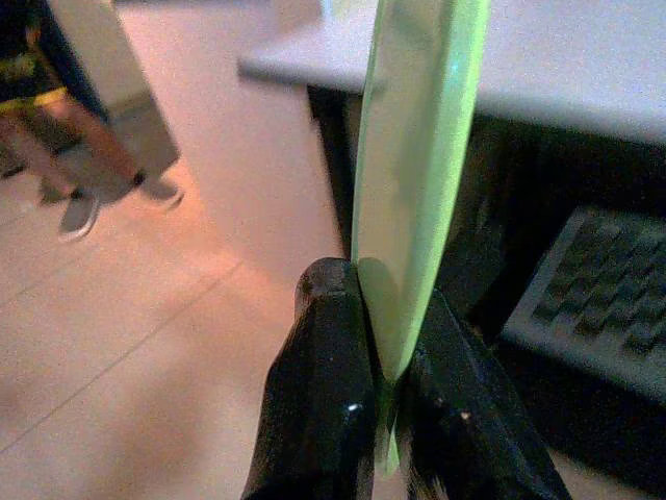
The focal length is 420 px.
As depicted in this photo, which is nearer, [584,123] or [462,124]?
[462,124]

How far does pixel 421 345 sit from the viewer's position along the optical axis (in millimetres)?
63

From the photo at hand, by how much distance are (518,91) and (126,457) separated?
0.960 metres

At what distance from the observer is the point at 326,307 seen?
7.0cm

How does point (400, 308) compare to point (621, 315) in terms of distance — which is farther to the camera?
point (621, 315)

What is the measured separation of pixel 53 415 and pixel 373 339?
1.159 m

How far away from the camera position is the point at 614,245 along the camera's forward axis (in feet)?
2.402

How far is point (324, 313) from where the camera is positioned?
0.226ft

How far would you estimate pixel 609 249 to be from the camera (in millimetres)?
728

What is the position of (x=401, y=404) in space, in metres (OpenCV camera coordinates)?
(0.011, 0.025, 0.066)

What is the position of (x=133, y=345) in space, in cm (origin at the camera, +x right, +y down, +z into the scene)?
(-51.0, 25.9, 107.1)

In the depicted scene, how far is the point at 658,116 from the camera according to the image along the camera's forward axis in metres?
0.196

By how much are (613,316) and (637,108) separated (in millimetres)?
546

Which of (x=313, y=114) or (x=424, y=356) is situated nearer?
(x=424, y=356)

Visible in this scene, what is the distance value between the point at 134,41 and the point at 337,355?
1.055 m

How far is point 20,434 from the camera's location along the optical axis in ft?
3.054

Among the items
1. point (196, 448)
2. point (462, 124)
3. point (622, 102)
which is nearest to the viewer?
point (462, 124)

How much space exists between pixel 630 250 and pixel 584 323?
18.4cm

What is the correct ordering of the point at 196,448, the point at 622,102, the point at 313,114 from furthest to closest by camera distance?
the point at 196,448
the point at 313,114
the point at 622,102

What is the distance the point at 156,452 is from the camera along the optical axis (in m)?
0.848

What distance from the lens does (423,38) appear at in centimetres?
6.2

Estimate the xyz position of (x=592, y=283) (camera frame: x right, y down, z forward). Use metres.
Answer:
(0.431, 0.065, 0.687)

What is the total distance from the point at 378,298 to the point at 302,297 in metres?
0.016
